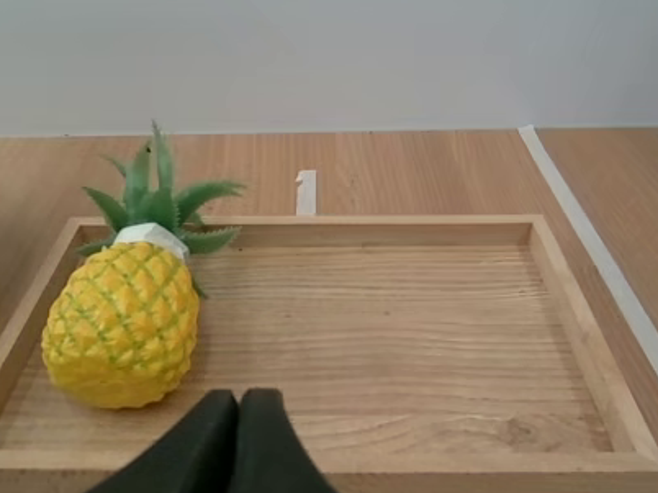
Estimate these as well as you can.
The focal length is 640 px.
### What's farther from the viewpoint: the spot at column 431, row 18 or the pineapple near column 123, row 318? Format: JSON
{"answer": "spot at column 431, row 18"}

### What's the camera depth reading for the spot at column 236, row 84, in centimetres? Format: JSON
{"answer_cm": 46.2}

### In this image, is the spot at column 67, row 67 over 30cm away from the camera? Format: JSON
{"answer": true}

### Compute the depth of the spot at column 531, row 235 in camera coordinates. Measure in centimetres. Format: JSON
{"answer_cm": 34.2}

### How far is the pineapple near column 123, row 318 away from the spot at column 236, row 84, in centimetres? Format: JSON
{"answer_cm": 27.6}

### Find the distance between the spot at column 287, row 69 and the camera. Measure in centimetres. Format: JSON
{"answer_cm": 45.5}

